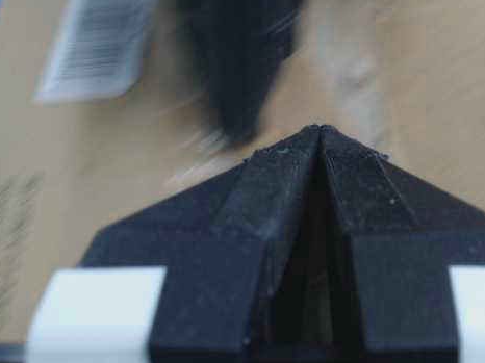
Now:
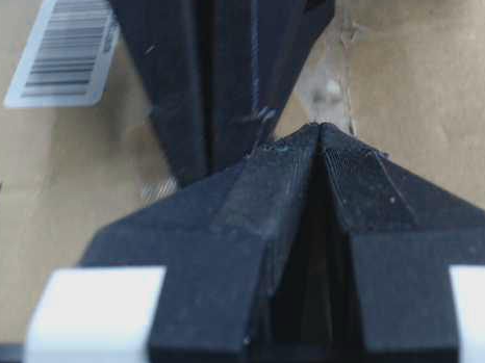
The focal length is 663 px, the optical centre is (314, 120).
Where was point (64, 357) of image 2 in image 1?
on the gripper
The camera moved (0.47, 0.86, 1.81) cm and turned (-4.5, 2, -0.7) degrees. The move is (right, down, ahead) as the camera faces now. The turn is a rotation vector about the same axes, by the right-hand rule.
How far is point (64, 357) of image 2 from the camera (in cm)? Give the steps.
Match in image 1: it moves with the camera, so can't triangulate
Depth ≈ 6.2 cm
